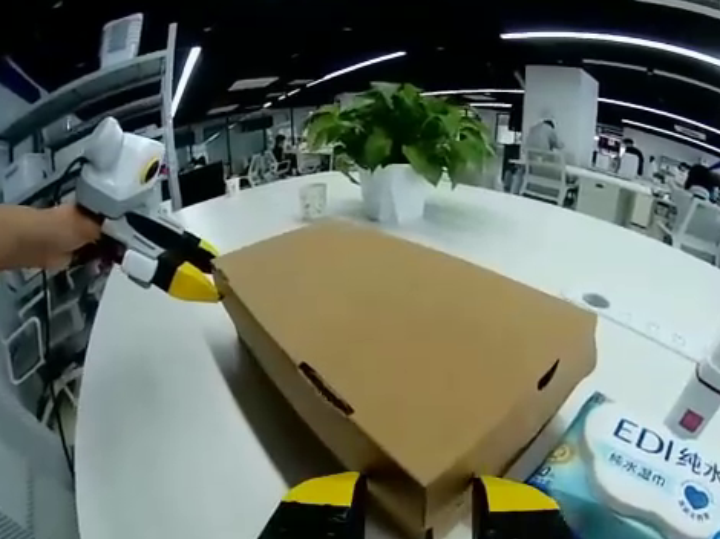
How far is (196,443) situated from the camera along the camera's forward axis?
0.20 metres

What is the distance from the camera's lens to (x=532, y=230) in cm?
62.6

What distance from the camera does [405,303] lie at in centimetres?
17.8

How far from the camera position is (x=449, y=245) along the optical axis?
54.0cm

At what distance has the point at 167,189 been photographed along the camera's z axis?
79.13 inches

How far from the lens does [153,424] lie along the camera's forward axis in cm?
22.0

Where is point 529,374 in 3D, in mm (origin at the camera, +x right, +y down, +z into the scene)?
(71, 43, 118)

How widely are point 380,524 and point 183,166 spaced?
7.00 meters

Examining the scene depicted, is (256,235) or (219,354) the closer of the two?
(219,354)

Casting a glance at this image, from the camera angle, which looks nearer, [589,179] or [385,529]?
[385,529]

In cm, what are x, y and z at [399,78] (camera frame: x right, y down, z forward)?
(54.7, -365.9, 537.3)

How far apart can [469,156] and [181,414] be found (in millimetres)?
601

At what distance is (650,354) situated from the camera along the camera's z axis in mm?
232

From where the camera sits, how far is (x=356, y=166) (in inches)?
26.42

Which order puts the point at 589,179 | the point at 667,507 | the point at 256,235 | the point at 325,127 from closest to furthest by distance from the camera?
the point at 667,507, the point at 325,127, the point at 256,235, the point at 589,179

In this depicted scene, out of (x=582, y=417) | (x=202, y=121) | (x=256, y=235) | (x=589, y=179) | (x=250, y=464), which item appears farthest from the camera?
(x=202, y=121)

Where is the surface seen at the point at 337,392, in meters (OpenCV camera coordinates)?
(-0.010, 0.049, 0.123)

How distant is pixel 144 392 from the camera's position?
0.26 m

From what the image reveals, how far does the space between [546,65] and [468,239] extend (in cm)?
540.1

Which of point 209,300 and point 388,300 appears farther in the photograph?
point 209,300

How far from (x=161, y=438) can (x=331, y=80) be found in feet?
22.74

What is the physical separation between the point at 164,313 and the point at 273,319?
33.3 cm

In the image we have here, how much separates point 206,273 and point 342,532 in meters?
0.30
